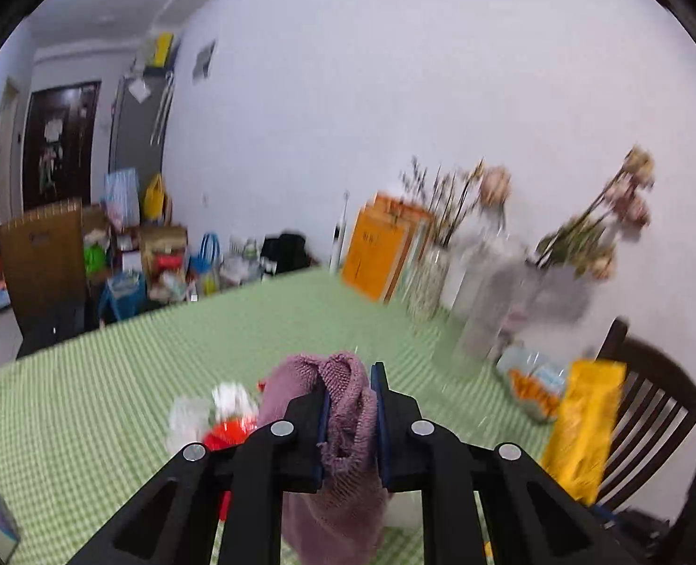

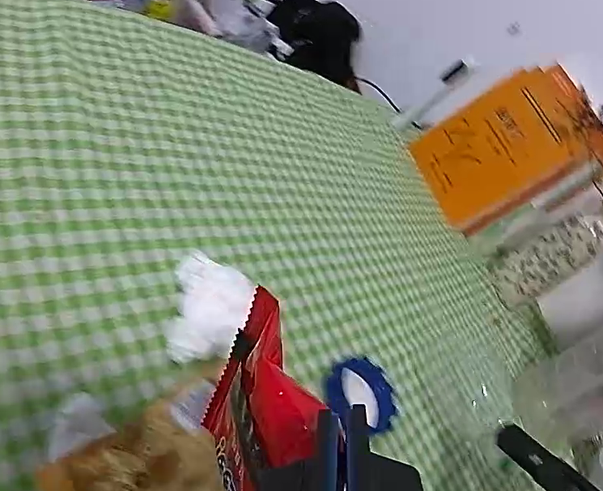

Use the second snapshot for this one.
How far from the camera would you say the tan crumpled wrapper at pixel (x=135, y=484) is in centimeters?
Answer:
~17.4 cm
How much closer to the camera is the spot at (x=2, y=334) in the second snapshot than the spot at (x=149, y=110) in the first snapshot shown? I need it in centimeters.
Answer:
164.0 cm
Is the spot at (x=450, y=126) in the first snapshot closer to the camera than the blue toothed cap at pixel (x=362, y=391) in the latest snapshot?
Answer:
No
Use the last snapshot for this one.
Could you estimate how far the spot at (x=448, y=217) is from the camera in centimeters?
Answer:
~65.5 cm
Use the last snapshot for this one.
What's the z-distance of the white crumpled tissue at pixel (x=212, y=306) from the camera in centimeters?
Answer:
~24.6 cm
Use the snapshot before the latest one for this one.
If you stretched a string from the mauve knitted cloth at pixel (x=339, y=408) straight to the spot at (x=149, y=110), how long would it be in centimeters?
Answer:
~299.5 cm
